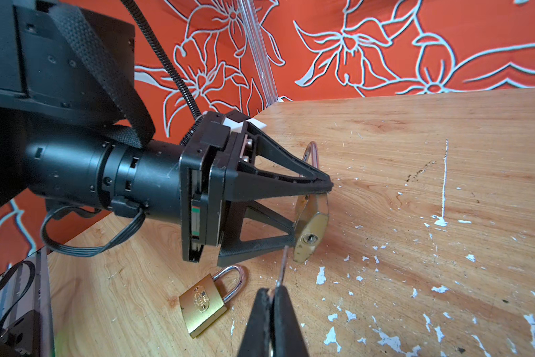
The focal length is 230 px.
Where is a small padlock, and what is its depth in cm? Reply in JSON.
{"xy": [202, 303], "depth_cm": 23.5}
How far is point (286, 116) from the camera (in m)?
0.68
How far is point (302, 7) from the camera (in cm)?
63.1
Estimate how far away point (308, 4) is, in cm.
61.7
